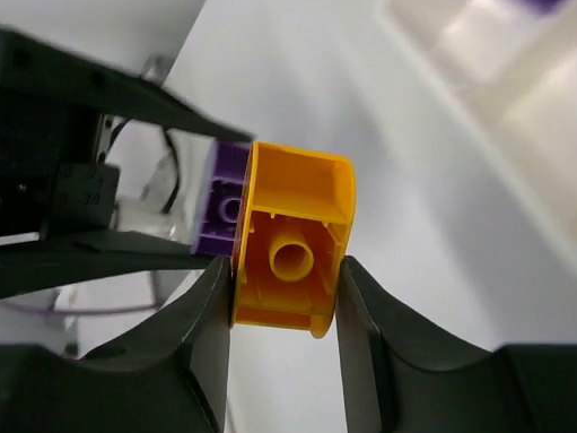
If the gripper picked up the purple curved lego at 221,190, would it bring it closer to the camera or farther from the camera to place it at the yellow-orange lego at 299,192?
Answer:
closer
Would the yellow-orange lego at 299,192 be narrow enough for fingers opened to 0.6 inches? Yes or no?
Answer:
no
